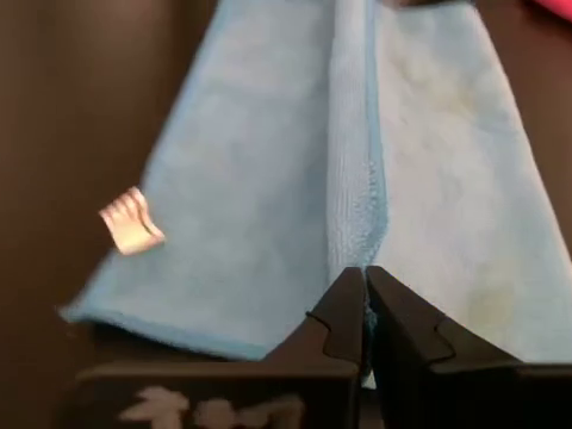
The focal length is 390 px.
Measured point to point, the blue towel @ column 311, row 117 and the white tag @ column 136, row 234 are 0.11m apart.
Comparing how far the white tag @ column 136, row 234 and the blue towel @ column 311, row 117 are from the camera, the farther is the blue towel.
